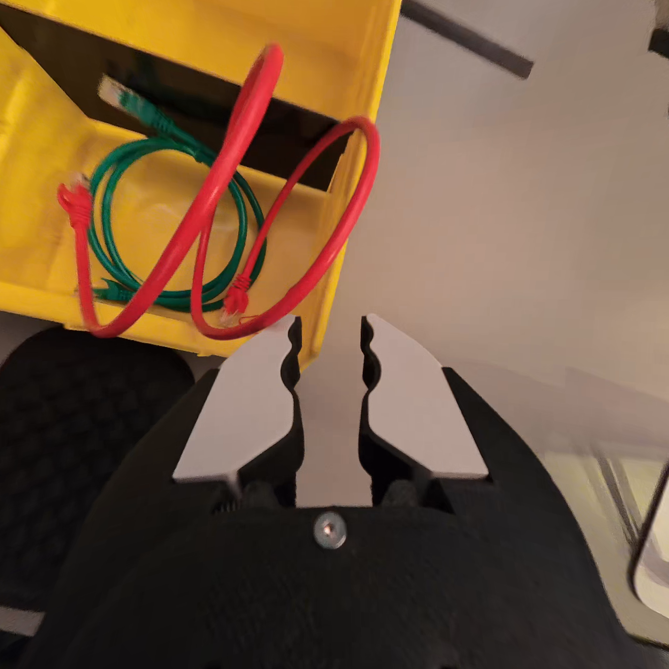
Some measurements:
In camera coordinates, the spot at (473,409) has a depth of 7.9 cm.
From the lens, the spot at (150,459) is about 6.6 cm away.
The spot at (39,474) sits 18.3 cm from the camera.
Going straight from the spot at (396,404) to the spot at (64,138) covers 28.8 cm.
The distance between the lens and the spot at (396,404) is 8.1 cm.
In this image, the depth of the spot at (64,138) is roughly 19.9 cm.
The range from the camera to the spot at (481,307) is 26.2 cm.
